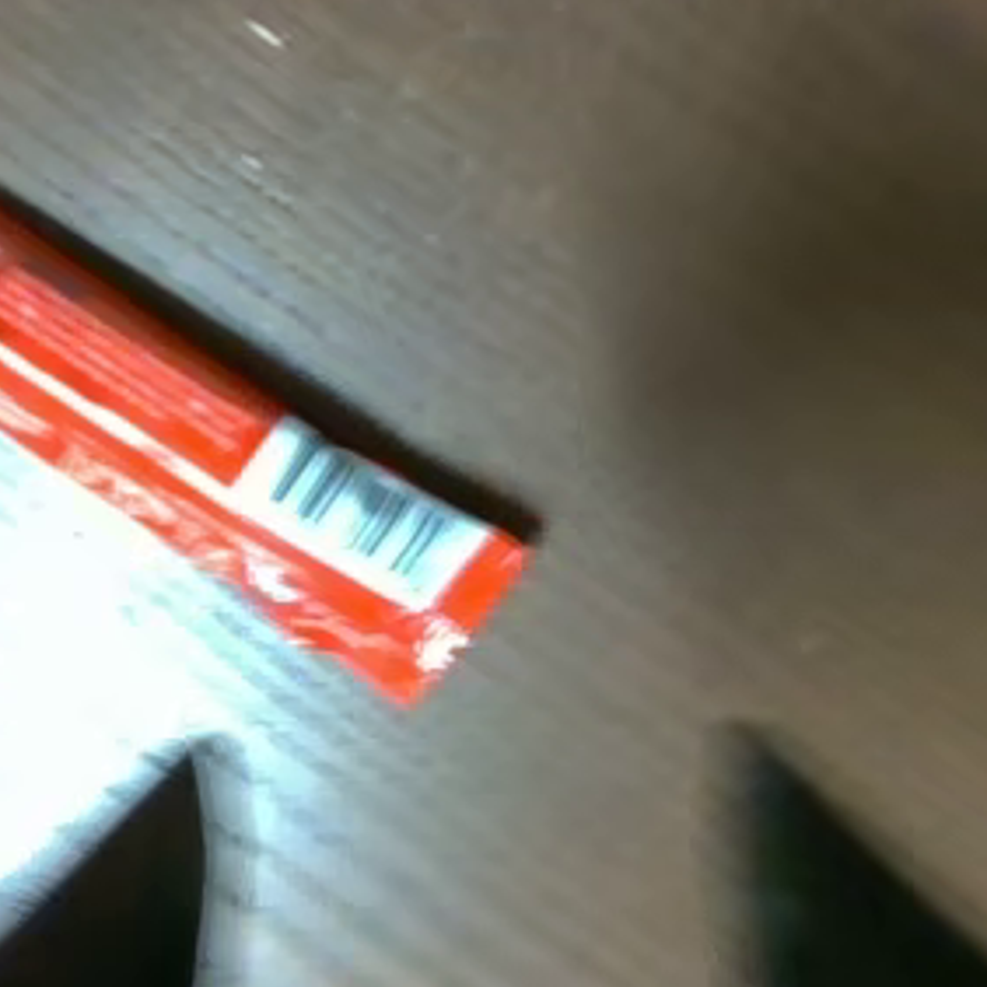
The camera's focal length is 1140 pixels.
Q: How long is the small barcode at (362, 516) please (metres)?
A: It comes to about 0.032 metres.
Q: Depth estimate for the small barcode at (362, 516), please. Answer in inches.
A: It's 6.2 inches away.
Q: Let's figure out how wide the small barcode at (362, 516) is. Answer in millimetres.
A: It measures about 14 millimetres.
